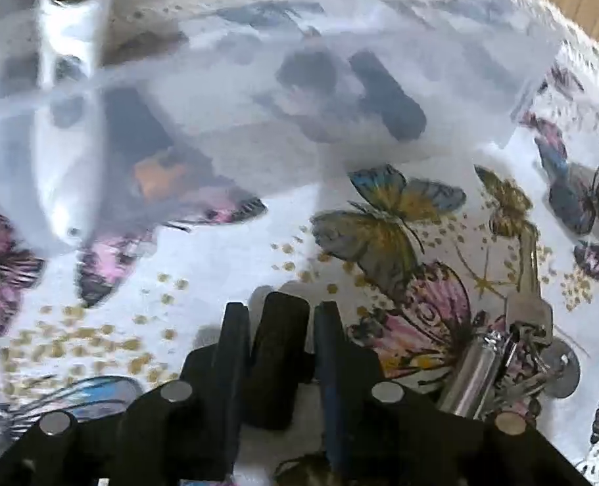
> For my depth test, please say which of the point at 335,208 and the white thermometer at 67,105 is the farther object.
the point at 335,208
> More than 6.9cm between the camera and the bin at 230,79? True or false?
true
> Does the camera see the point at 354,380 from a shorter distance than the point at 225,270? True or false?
true
